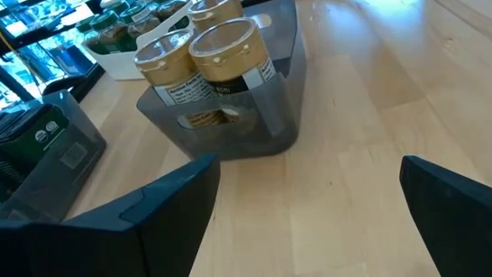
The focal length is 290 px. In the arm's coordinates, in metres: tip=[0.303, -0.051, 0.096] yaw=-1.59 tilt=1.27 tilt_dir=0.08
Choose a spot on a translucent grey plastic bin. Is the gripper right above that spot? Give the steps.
Translucent grey plastic bin: at (259, 136)
Going straight down, the gripper lands: below the picture
Offset right in the picture: about -0.059 m
Offset up in the picture: about 0.121 m
Picture right, in the arm's axes = (cos(yaw), sin(yaw)) = (cos(-1.59), sin(-1.59)) = (-0.019, -1.000)
Picture up, in the arm's axes = (-sin(yaw), cos(yaw)) = (1.000, -0.019)
Move = offset right * picture right + offset up * picture up = -0.059 * (-0.019, -1.000) + 0.121 * (1.000, -0.019) = (0.122, 0.057) m
Goal = tip + move = (0.303, -0.051) + (0.122, 0.057) = (0.425, 0.006) m
Length of the move = sqrt(0.122^2 + 0.057^2) = 0.135 m
Lined up (within 0.02 m)? 0.135 >= 0.02, so no
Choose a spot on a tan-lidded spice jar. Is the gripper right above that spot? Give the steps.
Tan-lidded spice jar: at (219, 9)
Going straight down, the gripper lands: below the picture
Offset right in the picture: about -0.078 m
Offset up in the picture: about 0.229 m
Picture right, in the arm's axes = (cos(yaw), sin(yaw)) = (cos(-1.59), sin(-1.59)) = (-0.019, -1.000)
Picture up, in the arm's axes = (-sin(yaw), cos(yaw)) = (1.000, -0.019)
Move = offset right * picture right + offset up * picture up = -0.078 * (-0.019, -1.000) + 0.229 * (1.000, -0.019) = (0.230, 0.074) m
Goal = tip + move = (0.303, -0.051) + (0.230, 0.074) = (0.533, 0.023) m
Length of the move = sqrt(0.230^2 + 0.074^2) = 0.242 m
Lined up (within 0.02 m)? 0.242 >= 0.02, so no
